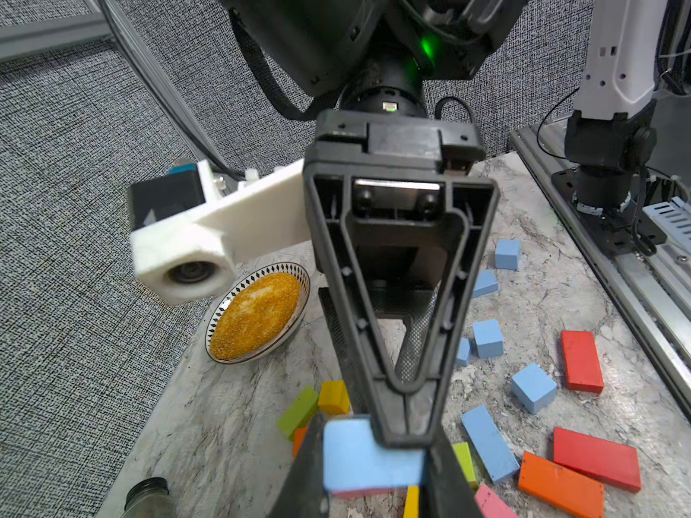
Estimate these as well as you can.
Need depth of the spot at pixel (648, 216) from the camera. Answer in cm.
36.0 centimeters.
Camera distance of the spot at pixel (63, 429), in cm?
44.4 centimeters.
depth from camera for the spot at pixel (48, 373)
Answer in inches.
17.7 inches.
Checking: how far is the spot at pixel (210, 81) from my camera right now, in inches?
26.7 inches.
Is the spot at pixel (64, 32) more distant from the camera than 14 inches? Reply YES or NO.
YES.
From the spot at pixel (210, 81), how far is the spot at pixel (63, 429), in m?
0.650 meters.
